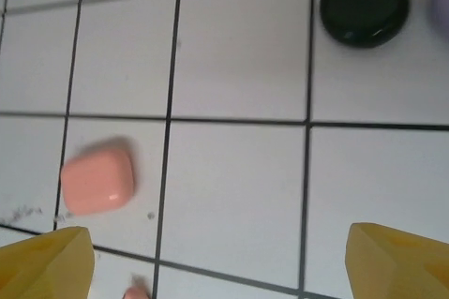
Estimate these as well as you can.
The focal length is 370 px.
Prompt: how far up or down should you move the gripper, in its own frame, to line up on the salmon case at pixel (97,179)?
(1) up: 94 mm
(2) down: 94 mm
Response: (2)

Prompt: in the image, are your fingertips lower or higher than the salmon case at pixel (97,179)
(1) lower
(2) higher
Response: (1)

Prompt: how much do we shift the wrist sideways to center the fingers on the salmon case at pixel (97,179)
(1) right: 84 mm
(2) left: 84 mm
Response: (2)

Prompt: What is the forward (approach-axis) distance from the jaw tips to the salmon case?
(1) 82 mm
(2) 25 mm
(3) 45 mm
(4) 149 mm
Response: (4)

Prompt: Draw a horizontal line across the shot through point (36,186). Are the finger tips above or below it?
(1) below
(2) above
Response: (1)

